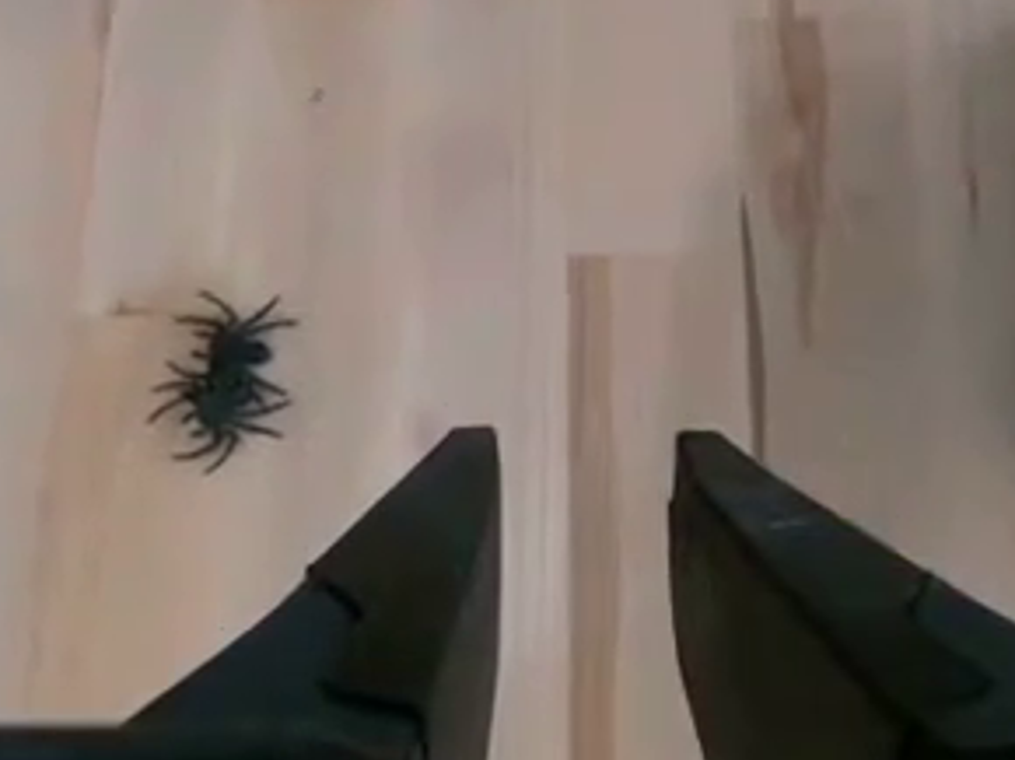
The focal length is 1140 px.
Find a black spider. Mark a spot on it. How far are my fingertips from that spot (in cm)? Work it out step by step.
Where the fingertips would meet: at (607, 493), depth ≈ 10.9 cm
Black spider: at (218, 394), depth ≈ 28.9 cm
Forward = object depth - fingertip depth = 28.9 - 10.9 = 18.0 cm
Right of the fingertips ≈ -8.1 cm
Down from the fingertips ≈ 0.6 cm
Straight-line distance = √(forward² + right² + down²) = √(18.0² + (-8.1)² + 0.6²) = 19.7 cm
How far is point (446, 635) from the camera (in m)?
0.068
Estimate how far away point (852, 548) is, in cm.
8.0
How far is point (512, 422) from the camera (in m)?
0.278
